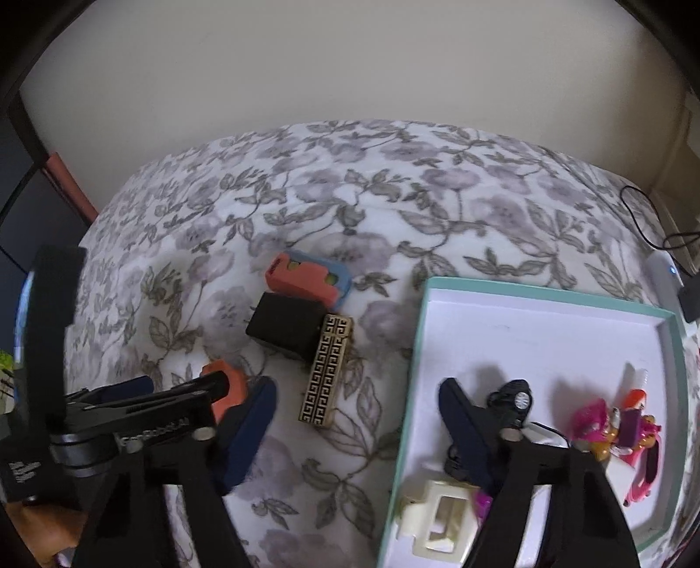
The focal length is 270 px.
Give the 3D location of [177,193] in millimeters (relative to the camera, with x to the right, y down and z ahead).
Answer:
(-317, -205, 373)

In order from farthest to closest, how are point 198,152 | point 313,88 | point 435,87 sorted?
point 198,152
point 313,88
point 435,87

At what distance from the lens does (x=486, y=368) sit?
17.5 centimetres

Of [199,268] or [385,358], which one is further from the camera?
[199,268]

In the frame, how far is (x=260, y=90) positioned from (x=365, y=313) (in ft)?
1.59

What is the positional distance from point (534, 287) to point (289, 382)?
19.8cm

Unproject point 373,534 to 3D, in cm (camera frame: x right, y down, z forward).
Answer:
(1.2, 15.3, 13.4)

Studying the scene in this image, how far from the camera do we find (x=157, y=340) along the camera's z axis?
232 mm

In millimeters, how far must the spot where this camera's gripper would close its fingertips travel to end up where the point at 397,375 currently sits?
65

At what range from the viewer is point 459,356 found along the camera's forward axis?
183 millimetres

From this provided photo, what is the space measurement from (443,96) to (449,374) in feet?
1.36

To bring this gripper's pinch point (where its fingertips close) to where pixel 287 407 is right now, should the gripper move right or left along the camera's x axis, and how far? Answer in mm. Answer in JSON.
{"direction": "left", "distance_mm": 51}

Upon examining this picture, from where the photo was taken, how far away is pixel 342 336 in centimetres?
19.0

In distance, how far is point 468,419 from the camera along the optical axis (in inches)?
3.20

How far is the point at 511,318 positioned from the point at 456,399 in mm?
130

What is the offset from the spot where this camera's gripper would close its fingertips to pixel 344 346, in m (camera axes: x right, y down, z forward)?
(-0.008, -0.010, 0.057)

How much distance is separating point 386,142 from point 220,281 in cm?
28.7

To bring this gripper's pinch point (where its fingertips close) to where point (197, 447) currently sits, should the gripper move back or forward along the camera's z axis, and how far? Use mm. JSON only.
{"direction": "back", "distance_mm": 64}

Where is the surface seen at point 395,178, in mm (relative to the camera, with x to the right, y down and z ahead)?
(47, -149, 283)

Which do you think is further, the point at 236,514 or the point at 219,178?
the point at 219,178

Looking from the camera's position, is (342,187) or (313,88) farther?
(313,88)

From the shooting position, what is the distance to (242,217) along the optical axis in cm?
29.4

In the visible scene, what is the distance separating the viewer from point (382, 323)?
20.7 centimetres

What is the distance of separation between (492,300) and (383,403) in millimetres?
113

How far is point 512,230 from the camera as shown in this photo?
8.97 inches

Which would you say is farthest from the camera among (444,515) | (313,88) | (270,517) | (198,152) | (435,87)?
(198,152)

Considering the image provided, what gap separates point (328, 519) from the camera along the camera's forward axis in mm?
143
